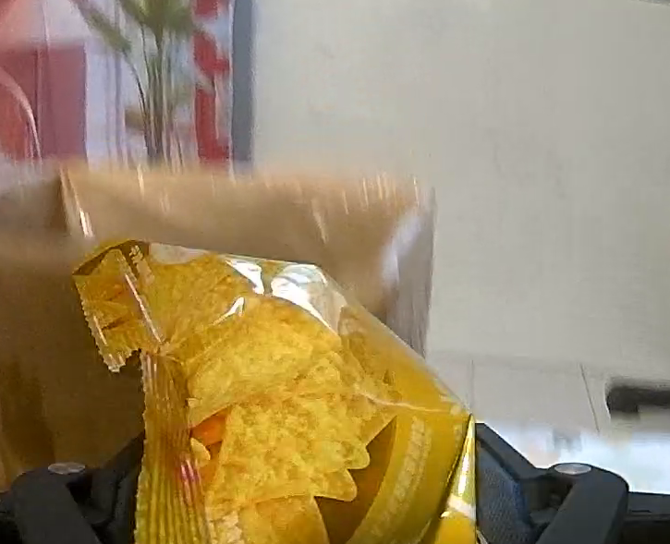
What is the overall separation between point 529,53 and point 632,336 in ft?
2.590

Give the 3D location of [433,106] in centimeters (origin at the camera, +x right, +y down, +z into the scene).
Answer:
(24.6, -41.0, 167.7)

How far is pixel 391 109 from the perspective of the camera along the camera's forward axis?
1701 millimetres

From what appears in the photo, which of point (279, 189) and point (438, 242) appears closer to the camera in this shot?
point (279, 189)

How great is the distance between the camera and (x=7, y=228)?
0.448m

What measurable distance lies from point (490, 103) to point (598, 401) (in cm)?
79.0

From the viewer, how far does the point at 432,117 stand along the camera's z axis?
168.6 centimetres

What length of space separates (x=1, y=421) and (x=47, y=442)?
31 millimetres

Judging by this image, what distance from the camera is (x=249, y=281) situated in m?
0.132

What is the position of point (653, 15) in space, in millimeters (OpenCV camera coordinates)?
(788, -628, 1495)

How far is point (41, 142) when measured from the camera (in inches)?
47.78

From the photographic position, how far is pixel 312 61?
1.703 meters

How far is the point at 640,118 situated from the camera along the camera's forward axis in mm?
1572

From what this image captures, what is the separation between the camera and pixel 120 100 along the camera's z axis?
133.5 centimetres

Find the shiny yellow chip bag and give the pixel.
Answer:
(304, 441)

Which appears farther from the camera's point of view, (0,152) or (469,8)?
(469,8)

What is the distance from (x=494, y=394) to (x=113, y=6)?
125.5cm
